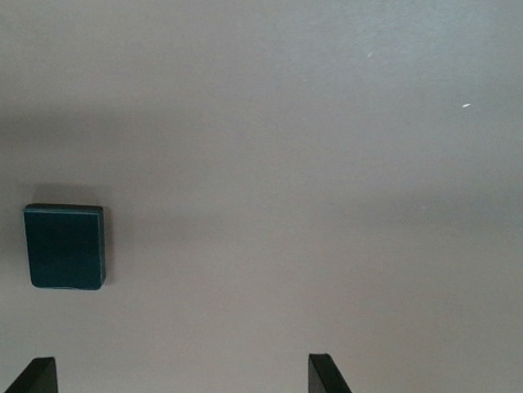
1. How deep is the phone relative to the fingertips, in the gripper's pointing direction?
~24.0 centimetres
2. Tell me whether the phone sits left of the fingers. Write 1 for yes and 0 for no.
1
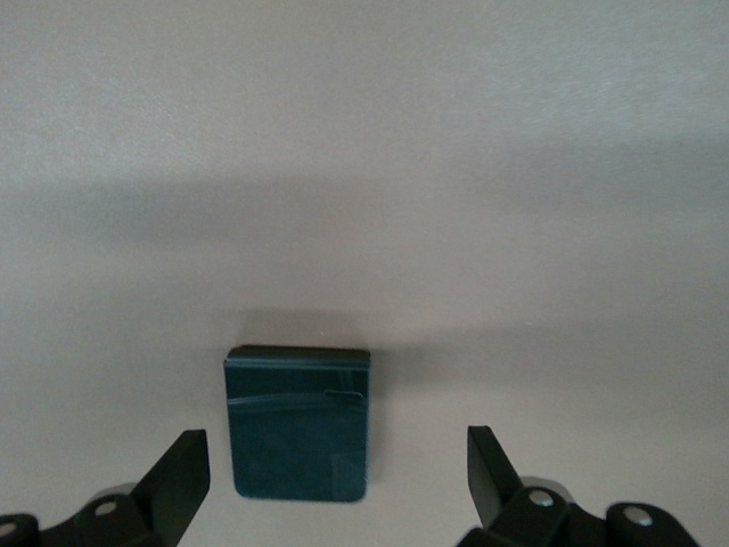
3. How deep is the black phone relative to the fingertips, in the gripper's pointing direction?
~4.9 centimetres
4. Tell me whether the black phone sits left of the fingers. Write 1 for yes and 0 for no.
1
